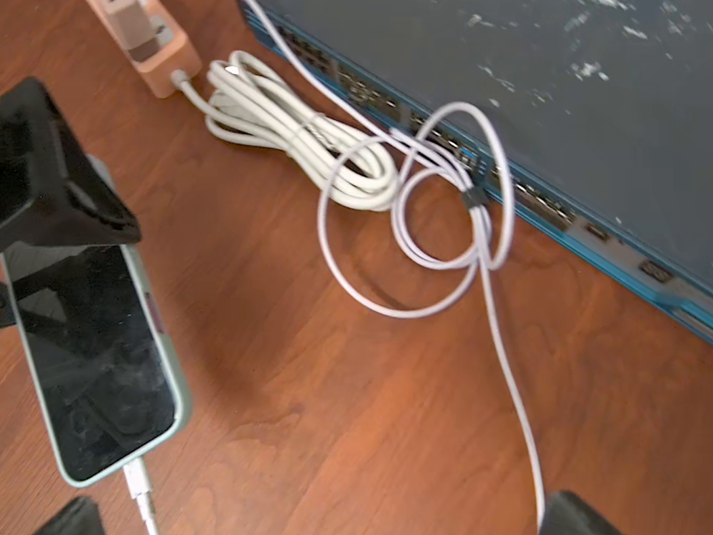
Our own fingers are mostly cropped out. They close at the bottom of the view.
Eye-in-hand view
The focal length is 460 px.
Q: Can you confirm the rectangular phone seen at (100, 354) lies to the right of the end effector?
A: No
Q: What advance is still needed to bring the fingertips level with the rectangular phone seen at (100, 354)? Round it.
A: About 0.11 meters
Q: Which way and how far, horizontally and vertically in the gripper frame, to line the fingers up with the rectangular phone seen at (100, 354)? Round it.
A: Left by 0.11 meters, down by 0.05 meters
